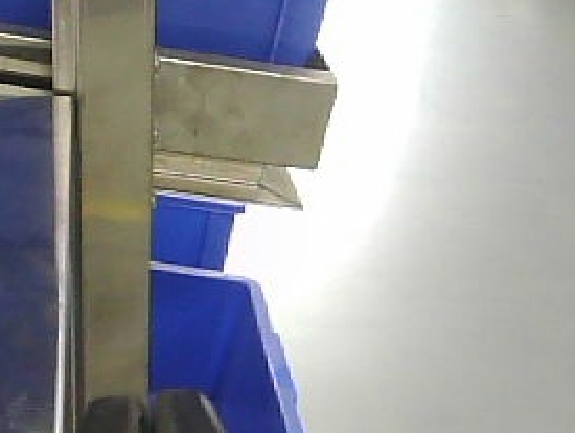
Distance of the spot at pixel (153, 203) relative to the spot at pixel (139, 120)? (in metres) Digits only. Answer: 0.063
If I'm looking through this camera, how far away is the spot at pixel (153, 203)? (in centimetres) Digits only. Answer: 69.4
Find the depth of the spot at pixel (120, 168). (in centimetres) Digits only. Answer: 67.5
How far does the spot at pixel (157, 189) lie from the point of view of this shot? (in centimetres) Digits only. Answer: 76.4
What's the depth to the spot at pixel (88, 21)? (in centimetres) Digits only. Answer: 63.0
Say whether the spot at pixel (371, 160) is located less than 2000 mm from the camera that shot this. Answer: no
